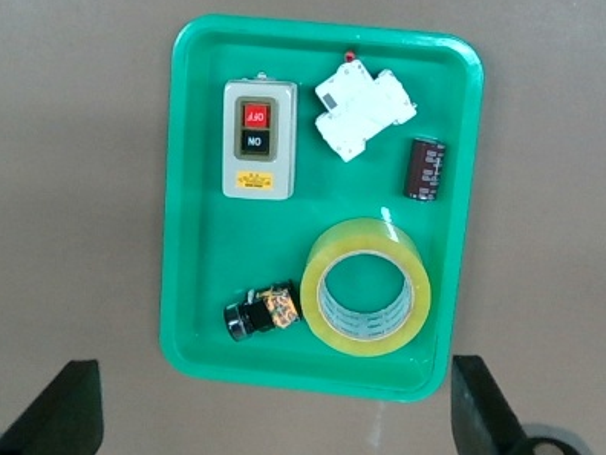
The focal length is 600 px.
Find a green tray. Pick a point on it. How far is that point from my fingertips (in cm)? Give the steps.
Where the fingertips would meet: pixel (279, 369), depth ≈ 16.4 cm
Green tray: pixel (225, 245), depth ≈ 55.5 cm
Ahead = object depth - fingertip depth = 55.5 - 16.4 = 39.1 cm
Right of the fingertips ≈ -7.5 cm
Down from the fingertips ≈ 3.2 cm
Total distance = √(ahead² + right² + down²) = √(39.1² + (-7.5)² + 3.2²) = 39.9 cm
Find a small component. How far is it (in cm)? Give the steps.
Location: (273, 307)
Opposite edges: (256, 290), (267, 330)
Size in pixels = √((267 - 256)² + (330 - 290)²) = 41 px
Actual size ≈ 3.7 cm
Depth = focal length × actual size / size in pixels = 600 × 3.7 / 41 = 54.1 cm
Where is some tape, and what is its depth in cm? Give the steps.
Location: (358, 333)
Opposite edges: (341, 222), (384, 353)
Size in pixels = √((384 - 341)² + (353 - 222)²) = 138 px
Actual size ≈ 11.7 cm
Depth = focal length × actual size / size in pixels = 600 × 11.7 / 138 = 50.9 cm
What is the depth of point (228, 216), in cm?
55.0
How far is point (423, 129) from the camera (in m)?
0.523
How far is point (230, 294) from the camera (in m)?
0.563
